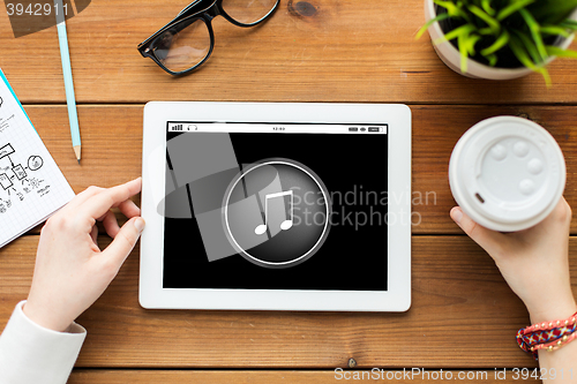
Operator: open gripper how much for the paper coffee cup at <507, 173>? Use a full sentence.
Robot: The width of the paper coffee cup at <507, 173> is 8.8 centimetres.
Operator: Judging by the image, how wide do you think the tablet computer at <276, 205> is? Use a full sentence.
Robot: The tablet computer at <276, 205> is roughly 18.1 centimetres across.
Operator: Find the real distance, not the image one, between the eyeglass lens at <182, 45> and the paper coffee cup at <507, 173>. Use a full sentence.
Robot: The real-world distance between the eyeglass lens at <182, 45> and the paper coffee cup at <507, 173> is approximately 29.6 centimetres.
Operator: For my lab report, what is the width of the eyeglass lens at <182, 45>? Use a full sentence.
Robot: To grasp the eyeglass lens at <182, 45>, the gripper must open about 5.3 centimetres.
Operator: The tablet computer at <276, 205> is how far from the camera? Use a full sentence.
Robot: From the lens, the tablet computer at <276, 205> is about 38.9 centimetres away.
